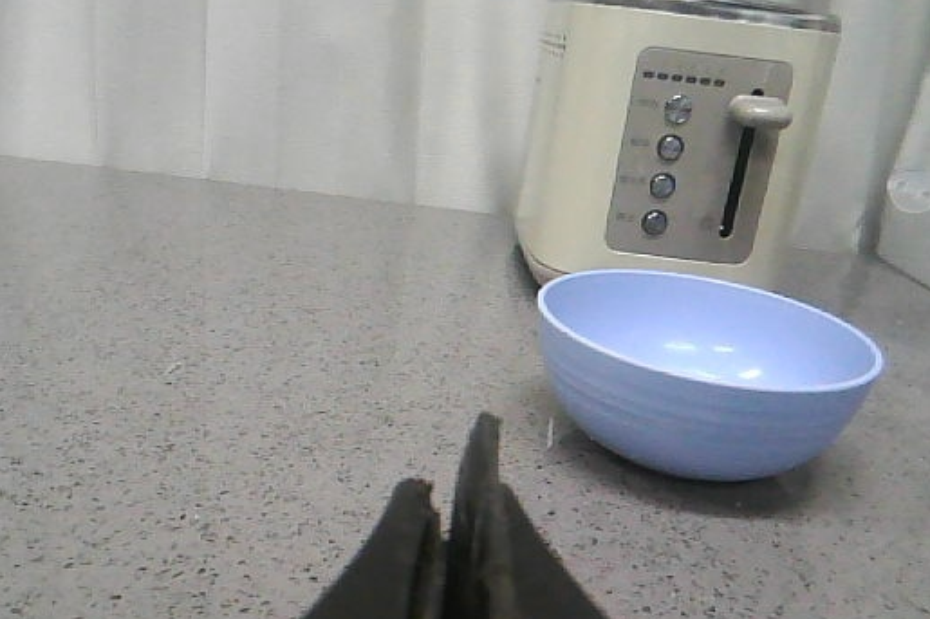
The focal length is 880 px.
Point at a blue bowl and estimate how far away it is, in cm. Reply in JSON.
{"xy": [726, 401], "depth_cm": 29.7}
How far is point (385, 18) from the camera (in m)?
0.715
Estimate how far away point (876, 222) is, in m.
0.768
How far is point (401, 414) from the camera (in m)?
0.373
